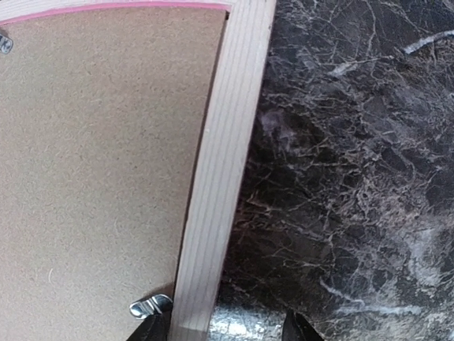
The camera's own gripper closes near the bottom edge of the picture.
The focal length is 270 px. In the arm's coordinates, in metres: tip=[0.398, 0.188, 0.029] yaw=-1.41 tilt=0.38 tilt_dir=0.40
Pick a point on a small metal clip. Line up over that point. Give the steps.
Small metal clip: at (158, 304)
Where the gripper would land: (228, 308)
Offset right in the picture: about -0.030 m
Offset up in the picture: about 0.002 m
Picture right, in the arm's axes = (cos(yaw), sin(yaw)) = (cos(-1.41), sin(-1.41)) = (0.160, -0.987)
Picture up, in the arm's axes = (-sin(yaw), cos(yaw)) = (0.987, 0.160)
Move = offset right * picture right + offset up * picture up = -0.030 * (0.160, -0.987) + 0.002 * (0.987, 0.160) = (-0.003, 0.030) m
Goal = tip + move = (0.398, 0.188) + (-0.003, 0.030) = (0.395, 0.218) m
Length of the move = sqrt((-0.003)^2 + 0.030^2) = 0.030 m
Lined up before moving (within 0.02 m)? 0.030 >= 0.02, so no
